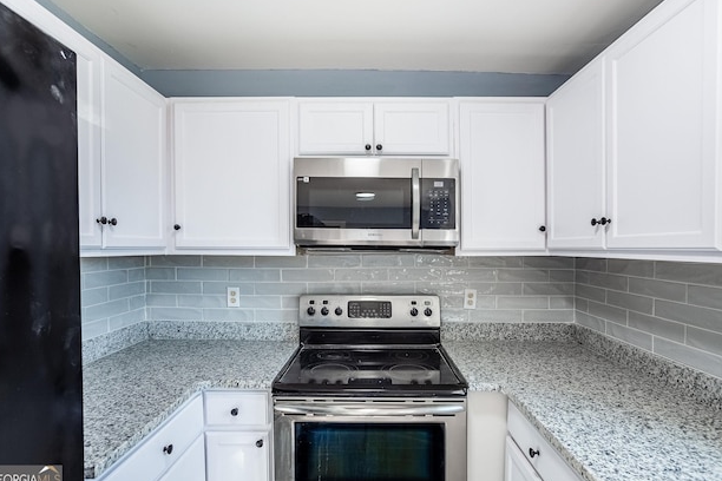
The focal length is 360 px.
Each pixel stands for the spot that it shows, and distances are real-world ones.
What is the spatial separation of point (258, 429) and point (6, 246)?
1.27 meters

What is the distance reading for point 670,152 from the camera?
1.01 m

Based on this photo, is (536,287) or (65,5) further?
(536,287)

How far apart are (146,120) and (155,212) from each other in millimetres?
401

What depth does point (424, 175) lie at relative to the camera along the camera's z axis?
1.65 metres

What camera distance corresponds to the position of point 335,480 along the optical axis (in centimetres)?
144

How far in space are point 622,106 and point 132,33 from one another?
6.66 feet

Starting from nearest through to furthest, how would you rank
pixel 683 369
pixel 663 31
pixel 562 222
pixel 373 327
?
1. pixel 663 31
2. pixel 683 369
3. pixel 562 222
4. pixel 373 327

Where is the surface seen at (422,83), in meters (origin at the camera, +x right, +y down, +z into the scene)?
(0.34, -0.87, 2.01)

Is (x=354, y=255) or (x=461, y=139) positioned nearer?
(x=461, y=139)

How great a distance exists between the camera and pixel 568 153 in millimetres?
1539

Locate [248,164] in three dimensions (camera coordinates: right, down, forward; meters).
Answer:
(-0.54, -0.36, 1.74)

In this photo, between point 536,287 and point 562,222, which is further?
point 536,287

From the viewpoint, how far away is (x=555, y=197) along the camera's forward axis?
5.41ft

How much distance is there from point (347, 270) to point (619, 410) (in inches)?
51.9

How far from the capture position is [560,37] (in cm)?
164

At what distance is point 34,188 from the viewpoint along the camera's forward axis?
520mm

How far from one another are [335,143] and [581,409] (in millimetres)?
1429

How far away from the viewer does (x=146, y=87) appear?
1.58m

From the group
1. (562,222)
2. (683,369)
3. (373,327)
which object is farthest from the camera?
(373,327)

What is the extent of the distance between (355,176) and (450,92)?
82cm

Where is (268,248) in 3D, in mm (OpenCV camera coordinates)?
(-445, 37, 1749)

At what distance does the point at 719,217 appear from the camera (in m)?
0.87
